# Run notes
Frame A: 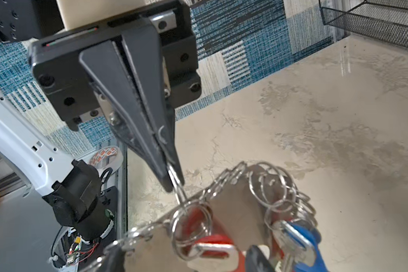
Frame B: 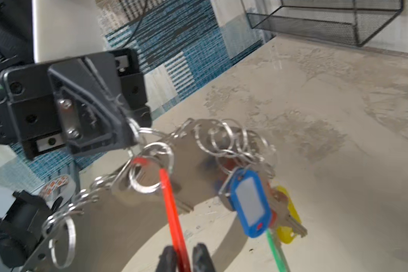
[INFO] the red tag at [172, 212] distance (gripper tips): 1.8 cm
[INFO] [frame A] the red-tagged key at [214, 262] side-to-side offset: 1.4 cm right
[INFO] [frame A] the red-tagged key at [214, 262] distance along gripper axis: 1.2 cm
